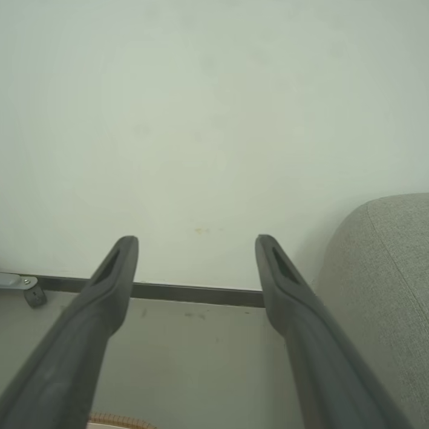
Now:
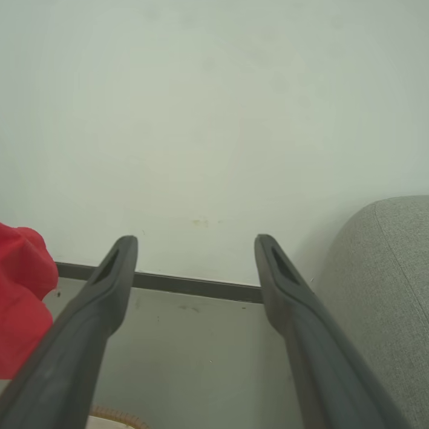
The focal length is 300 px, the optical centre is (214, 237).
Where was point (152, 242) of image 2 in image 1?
[154, 251]
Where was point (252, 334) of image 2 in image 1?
[255, 337]
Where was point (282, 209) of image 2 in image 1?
[278, 213]
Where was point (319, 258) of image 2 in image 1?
[316, 258]
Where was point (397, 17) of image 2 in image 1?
[376, 28]
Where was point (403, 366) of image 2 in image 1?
[401, 354]
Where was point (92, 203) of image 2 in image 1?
[94, 216]
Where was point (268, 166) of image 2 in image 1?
[263, 173]
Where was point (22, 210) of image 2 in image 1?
[24, 226]
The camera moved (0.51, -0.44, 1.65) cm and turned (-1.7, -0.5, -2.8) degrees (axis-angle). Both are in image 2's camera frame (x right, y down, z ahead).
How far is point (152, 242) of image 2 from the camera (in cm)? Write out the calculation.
Same point in image 1: (154, 251)
Lens distortion: small
Corrected for the turn = (154, 251) rotated by (1.7, 0.5, 2.8) degrees = (156, 239)
Shift in x = 156 - 152 = 4 px, too small to triangulate
Depth ≈ 66.9 cm
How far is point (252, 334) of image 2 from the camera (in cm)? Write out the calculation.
Same point in image 1: (255, 337)
Lens distortion: small
Corrected for the turn = (255, 337) rotated by (1.7, 0.5, 2.8) degrees = (253, 329)
Shift in y = 329 - 334 = -5 px, too small to triangulate
Depth ≈ 64.1 cm
